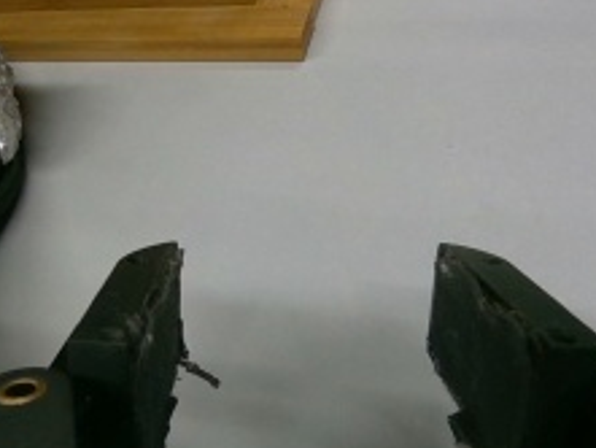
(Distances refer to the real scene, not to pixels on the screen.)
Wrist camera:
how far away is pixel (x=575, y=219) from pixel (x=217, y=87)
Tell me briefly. Pixel (x=575, y=219) lies at a distance from pixel (x=217, y=87) of about 11.6cm.
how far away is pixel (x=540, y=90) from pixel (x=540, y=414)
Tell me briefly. Pixel (x=540, y=90) lies at a distance from pixel (x=540, y=414) of about 12.9cm.
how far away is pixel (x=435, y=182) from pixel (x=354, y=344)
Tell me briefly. Pixel (x=435, y=182) lies at a distance from pixel (x=354, y=344) of about 5.3cm.
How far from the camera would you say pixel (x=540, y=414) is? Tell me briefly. From the lens, pixel (x=540, y=414) is about 7.1cm away.
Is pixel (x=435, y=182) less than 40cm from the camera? yes
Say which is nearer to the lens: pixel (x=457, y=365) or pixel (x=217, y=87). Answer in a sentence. Between pixel (x=457, y=365) and pixel (x=217, y=87), the one that comes first in depth is pixel (x=457, y=365).
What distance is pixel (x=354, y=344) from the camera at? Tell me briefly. The camera is separated from pixel (x=354, y=344) by 13.3cm.
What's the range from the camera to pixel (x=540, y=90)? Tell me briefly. Pixel (x=540, y=90) sits 17.7cm from the camera.
